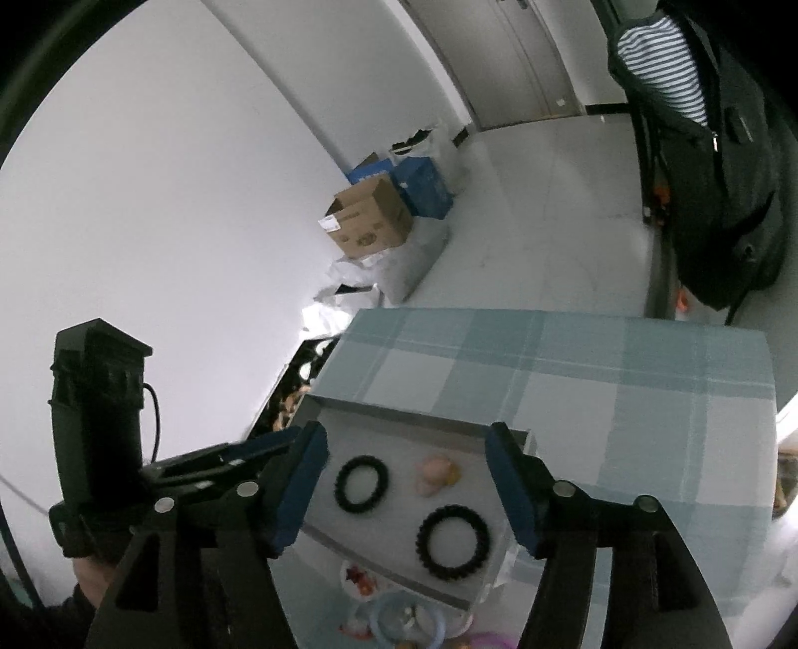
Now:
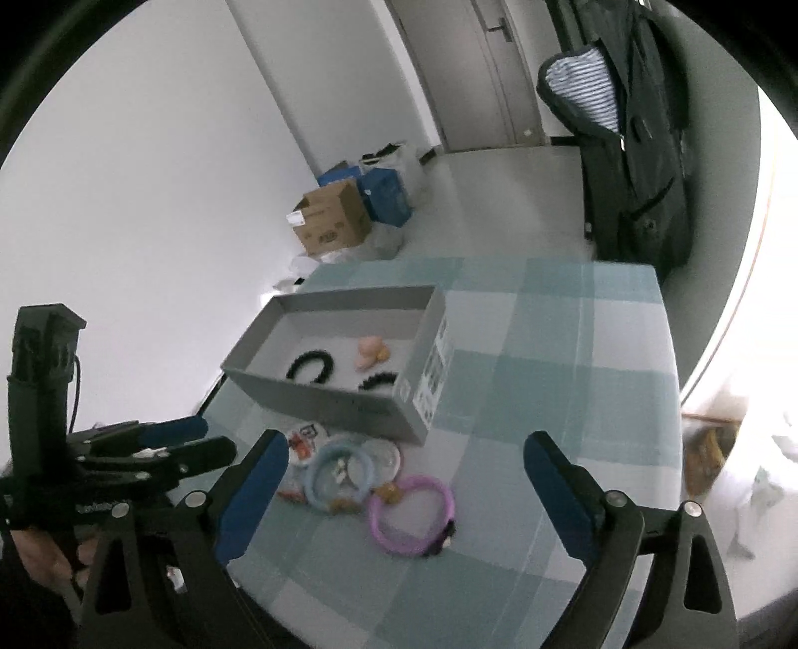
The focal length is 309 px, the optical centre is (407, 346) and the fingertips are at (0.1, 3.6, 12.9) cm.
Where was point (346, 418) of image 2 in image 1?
[411, 575]
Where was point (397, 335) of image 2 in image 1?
[467, 449]
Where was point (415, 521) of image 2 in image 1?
out of view
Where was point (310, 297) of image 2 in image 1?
[352, 404]
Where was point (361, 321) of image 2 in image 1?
[421, 431]
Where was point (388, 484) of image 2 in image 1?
[460, 638]
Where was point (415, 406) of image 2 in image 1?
[496, 586]
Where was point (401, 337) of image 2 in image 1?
[473, 452]
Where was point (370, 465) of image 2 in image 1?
[440, 619]
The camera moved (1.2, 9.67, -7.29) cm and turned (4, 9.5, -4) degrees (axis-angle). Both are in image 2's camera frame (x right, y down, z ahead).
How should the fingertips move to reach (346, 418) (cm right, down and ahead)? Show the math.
Match in image 1: (411, 575)
Lens distortion: too large to triangulate
Estimated depth ≈ 20.6 cm
Right of the camera ≈ -4.2 cm
Down from the camera ≈ 4.9 cm
Offset = (right, down, depth) − fingertips = (-4.2, 4.9, 20.6) − (0.1, 3.6, 12.9) = (-4.3, 1.3, 7.7) cm
Between the fingers? no
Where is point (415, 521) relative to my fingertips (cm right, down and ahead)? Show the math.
Match in image 1: out of view, so can't triangulate
Estimated depth ≈ 16.6 cm
Right of the camera ≈ 0.5 cm
Down from the camera ≈ 10.6 cm
Offset = (right, down, depth) − fingertips = (0.5, 10.6, 16.6) − (0.1, 3.6, 12.9) = (0.4, 7.0, 3.7) cm
Between the fingers? no
